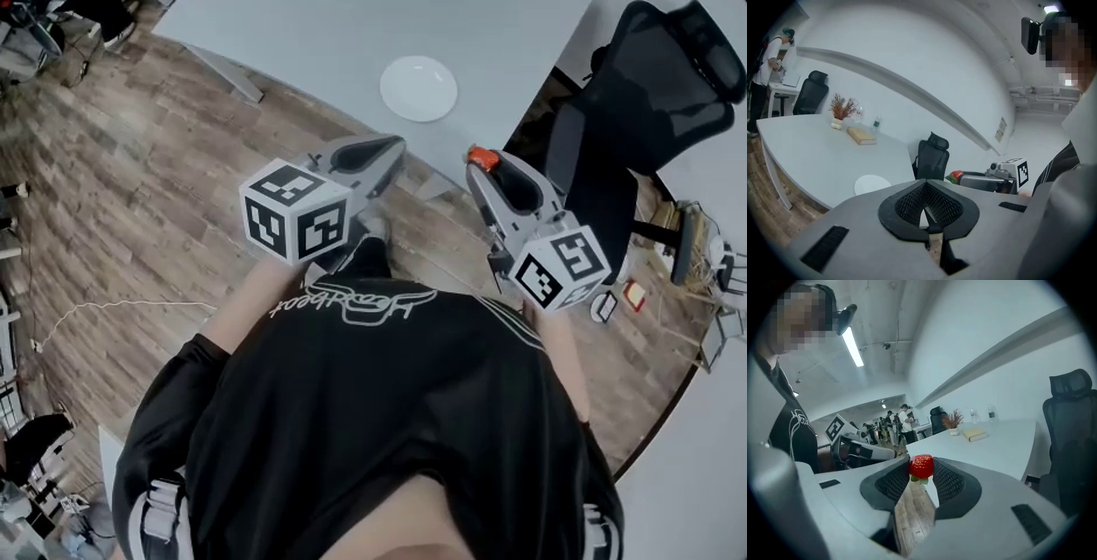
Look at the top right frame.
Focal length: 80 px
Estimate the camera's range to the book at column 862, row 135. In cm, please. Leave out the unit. 53.8
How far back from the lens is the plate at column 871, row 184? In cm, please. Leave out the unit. 27.5
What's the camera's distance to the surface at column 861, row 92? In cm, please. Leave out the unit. 82.7
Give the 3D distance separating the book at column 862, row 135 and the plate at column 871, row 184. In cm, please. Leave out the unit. 42.2
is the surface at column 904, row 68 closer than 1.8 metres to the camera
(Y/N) Y.
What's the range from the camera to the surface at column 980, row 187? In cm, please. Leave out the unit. 13.4
